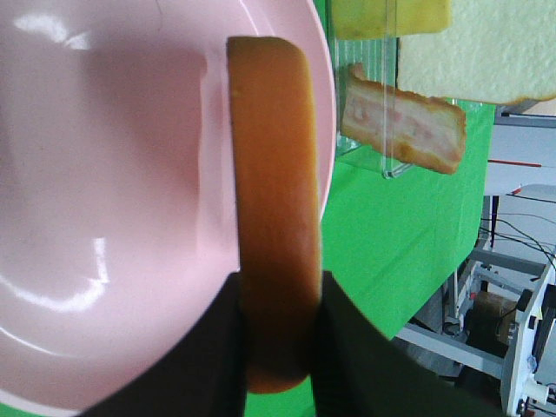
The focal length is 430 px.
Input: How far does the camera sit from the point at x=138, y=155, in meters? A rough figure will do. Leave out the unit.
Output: 0.19
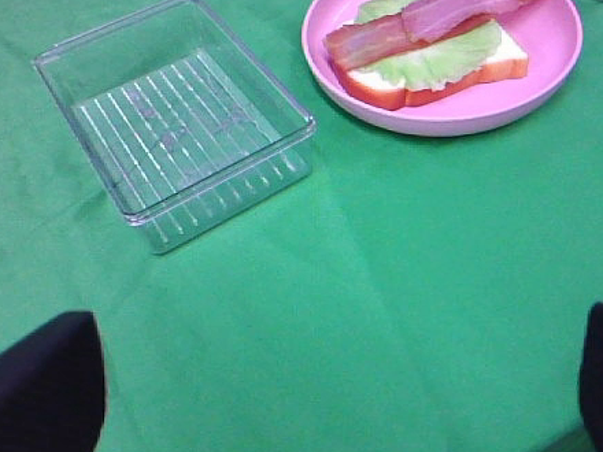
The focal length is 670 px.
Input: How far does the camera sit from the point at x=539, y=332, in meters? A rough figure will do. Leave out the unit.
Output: 0.38
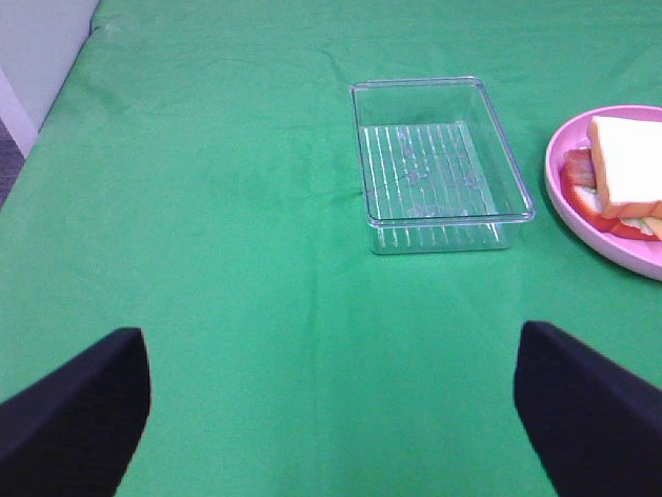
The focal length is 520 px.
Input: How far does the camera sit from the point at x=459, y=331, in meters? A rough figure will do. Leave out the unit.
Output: 0.40
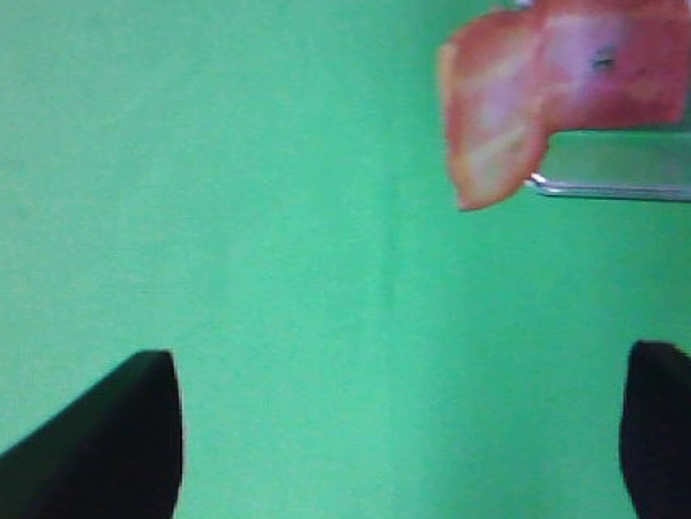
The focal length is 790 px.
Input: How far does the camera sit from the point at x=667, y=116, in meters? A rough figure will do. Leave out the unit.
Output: 0.24
